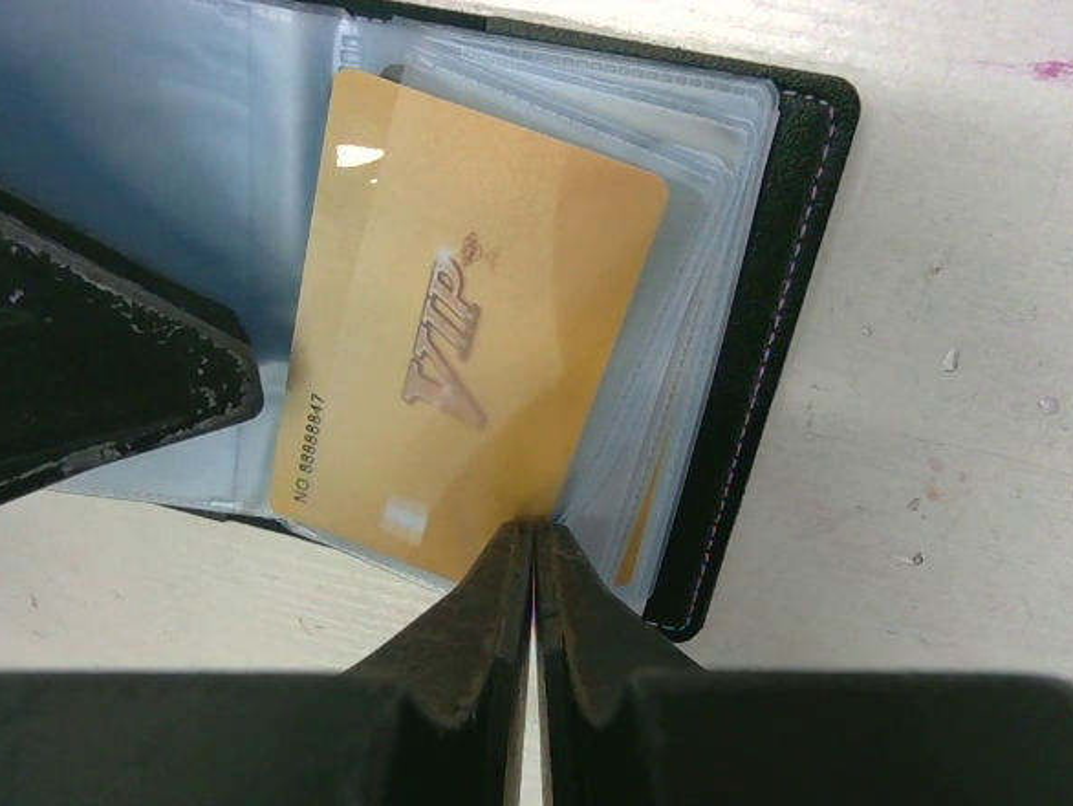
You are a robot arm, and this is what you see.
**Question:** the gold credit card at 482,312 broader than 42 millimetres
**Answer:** yep

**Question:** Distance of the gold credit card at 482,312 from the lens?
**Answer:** approximately 13.1 centimetres

